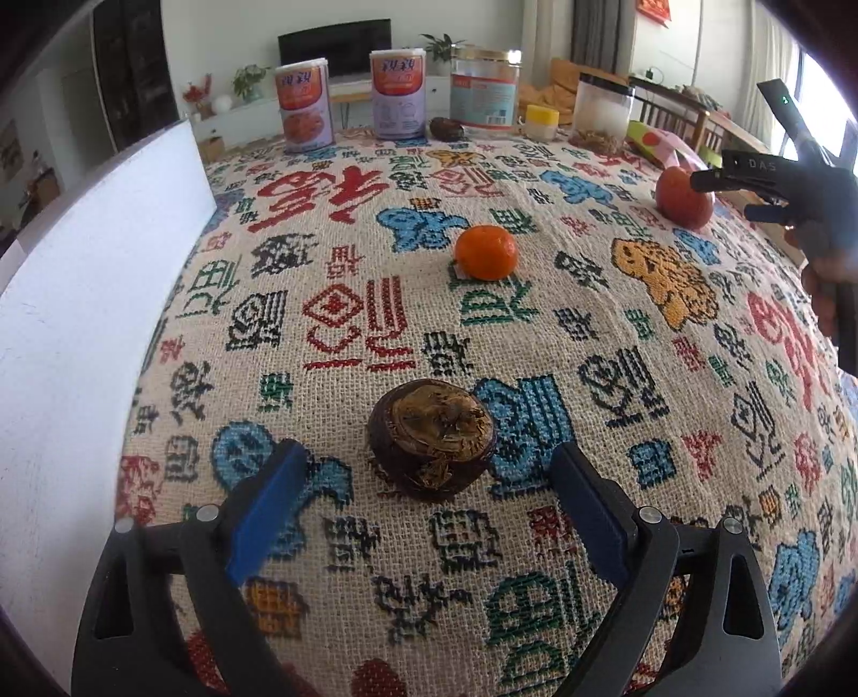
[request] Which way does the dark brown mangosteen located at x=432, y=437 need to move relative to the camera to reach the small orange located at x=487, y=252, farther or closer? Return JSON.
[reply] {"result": "farther"}
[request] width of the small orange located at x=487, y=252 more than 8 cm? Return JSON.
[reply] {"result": false}
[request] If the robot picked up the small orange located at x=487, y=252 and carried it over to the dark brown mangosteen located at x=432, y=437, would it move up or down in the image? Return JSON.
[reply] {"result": "down"}
